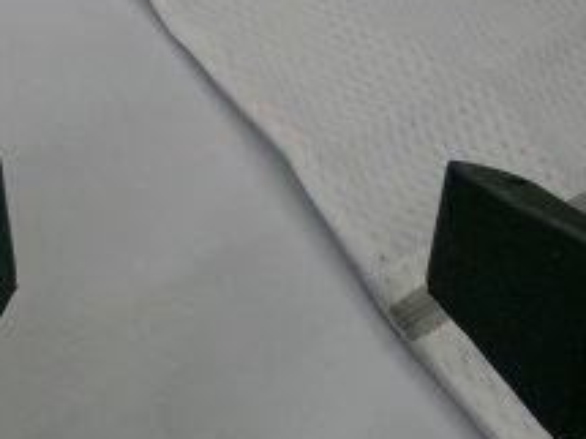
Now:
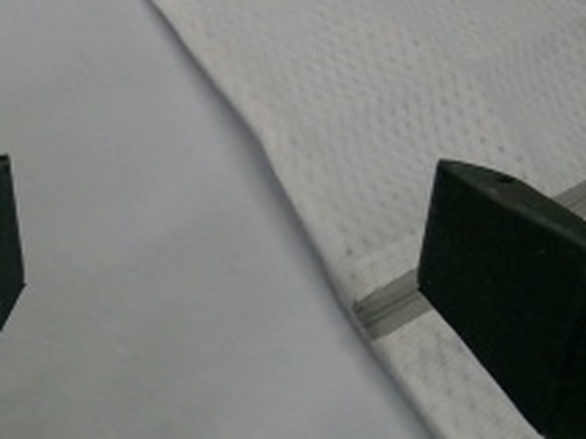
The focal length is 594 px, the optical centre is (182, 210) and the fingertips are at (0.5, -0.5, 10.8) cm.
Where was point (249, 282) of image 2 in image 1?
[286, 293]
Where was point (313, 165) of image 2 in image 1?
[340, 179]
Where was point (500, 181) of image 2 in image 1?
[512, 183]
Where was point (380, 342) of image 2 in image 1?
[420, 342]
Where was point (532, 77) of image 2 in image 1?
[548, 81]
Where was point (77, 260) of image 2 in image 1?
[121, 282]
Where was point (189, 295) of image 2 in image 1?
[230, 309]
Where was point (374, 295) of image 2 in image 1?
[410, 297]
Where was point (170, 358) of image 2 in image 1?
[215, 370]
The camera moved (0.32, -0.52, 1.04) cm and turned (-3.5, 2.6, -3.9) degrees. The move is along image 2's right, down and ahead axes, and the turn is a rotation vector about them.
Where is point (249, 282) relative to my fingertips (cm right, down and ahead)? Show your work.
In image 1: (286, 293)
Lens distortion: small
Without the rotation = (286, 293) rotated by (3.5, -2.6, 3.9) degrees = (253, 262)
Shift in y = 262 - 282 = -20 px
Pixels from centre = 262 - 210 = 52 px
Depth = (focal length · move down - pixels from centre · move ahead) / shift = (594 · (-0.52) - 52 · 1.04) / (-20) = (-308.88 - 54.08) / (-20) = -362.96 / (-20) = 18.1 cm
Right of the camera = (x - centre x) · depth / focal length = (249 - 182) · 18.1 / 594 = 2.0 cm
Down from the camera = (y - centre y) · depth / focal length = (282 - 210) · 18.1 / 594 = 2.2 cm
From the fingertips = (right, down, depth) - fingertips = (2.0, 2.2, 18.1) - (0.5, -0.5, 10.8) = (1.5, 2.7, 7.3) cm
Would the fingertips close on that exact spot? no
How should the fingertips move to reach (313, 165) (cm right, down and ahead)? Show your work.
In image 1: (340, 179)
Lens distortion: small
Without the rotation = (340, 179) rotated by (3.5, -2.6, 3.9) degrees = (315, 153)
Shift in y = 153 - 165 = -12 px
Pixels from centre = 153 - 210 = -57 px
Depth = (focal length · move down - pixels from centre · move ahead) / shift = (594 · (-0.52) - (-57) · 1.04) / (-12) = (-308.88 - (-59.28)) / (-12) = -249.6 / (-12) = 20.8 cm
Right of the camera = (x - centre x) · depth / focal length = (313 - 182) · 20.8 / 594 = 4.6 cm
Down from the camera = (y - centre y) · depth / focal length = (165 - 210) · 20.8 / 594 = -1.6 cm
From the fingertips = (right, down, depth) - fingertips = (4.6, -1.6, 20.8) - (0.5, -0.5, 10.8) = (4.1, -1.1, 10.0) cm
Would the fingertips close on that exact spot? no
